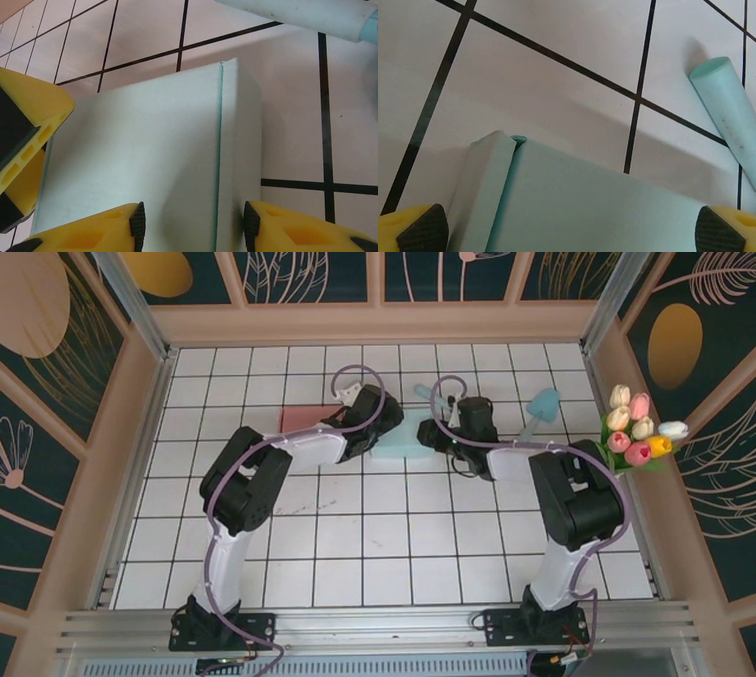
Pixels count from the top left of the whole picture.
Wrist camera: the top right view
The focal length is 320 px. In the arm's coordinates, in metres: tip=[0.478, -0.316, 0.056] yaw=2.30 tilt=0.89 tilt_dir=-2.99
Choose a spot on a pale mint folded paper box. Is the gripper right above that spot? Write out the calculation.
Pale mint folded paper box: pixel (585, 232)
Going straight down, the gripper lands at: (572, 220)
Gap right in the image ≈ 0.002 m
Gap up in the image ≈ -0.003 m
Image right, in the arm's axes = (cos(yaw), sin(yaw)) = (cos(2.30), sin(2.30)) = (-0.666, 0.746)
Image up, in the arm's axes = (-sin(yaw), cos(yaw)) = (-0.746, -0.666)
Move = gap right * image right + gap up * image up = 0.002 * (-0.666, 0.746) + (-0.003) * (-0.746, -0.666) = (0.001, 0.003) m
New position = tip + move = (0.478, -0.316) + (0.001, 0.003) = (0.479, -0.313) m
Distance to move = sqrt(0.001^2 + 0.003^2) = 0.003 m
Lined up (within 0.02 m)? 0.003 < 0.02, so yes
